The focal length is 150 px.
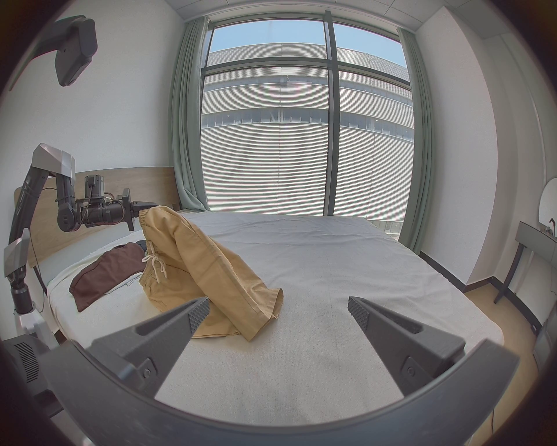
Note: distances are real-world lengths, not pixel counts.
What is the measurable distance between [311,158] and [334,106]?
0.56 m

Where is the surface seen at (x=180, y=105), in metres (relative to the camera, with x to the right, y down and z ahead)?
(-0.990, -1.182, 1.106)

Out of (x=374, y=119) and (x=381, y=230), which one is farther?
(x=374, y=119)

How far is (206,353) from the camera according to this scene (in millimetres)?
254

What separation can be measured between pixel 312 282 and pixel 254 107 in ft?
5.34

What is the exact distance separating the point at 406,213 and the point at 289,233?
134.7cm

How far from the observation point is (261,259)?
2.176 feet

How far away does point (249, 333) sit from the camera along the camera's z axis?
0.952 ft

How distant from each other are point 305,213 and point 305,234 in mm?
661

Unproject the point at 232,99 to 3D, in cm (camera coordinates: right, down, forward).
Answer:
(-48.1, -128.8, 126.4)

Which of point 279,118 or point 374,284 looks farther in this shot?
point 279,118

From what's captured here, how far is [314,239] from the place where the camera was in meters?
0.89

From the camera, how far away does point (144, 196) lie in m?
1.01

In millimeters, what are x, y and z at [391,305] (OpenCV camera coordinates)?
(360, 260, 369)

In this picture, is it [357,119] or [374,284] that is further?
[357,119]

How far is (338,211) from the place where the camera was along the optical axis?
146.1cm

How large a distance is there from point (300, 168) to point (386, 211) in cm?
104.6

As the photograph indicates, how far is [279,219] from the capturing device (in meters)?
1.27

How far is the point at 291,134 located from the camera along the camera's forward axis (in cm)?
136.5

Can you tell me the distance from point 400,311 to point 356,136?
148.2 cm

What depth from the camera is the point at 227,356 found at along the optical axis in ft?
0.84

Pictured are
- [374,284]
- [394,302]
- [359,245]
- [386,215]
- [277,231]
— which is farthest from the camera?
[386,215]

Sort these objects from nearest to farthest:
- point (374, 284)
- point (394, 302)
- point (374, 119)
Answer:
1. point (394, 302)
2. point (374, 284)
3. point (374, 119)
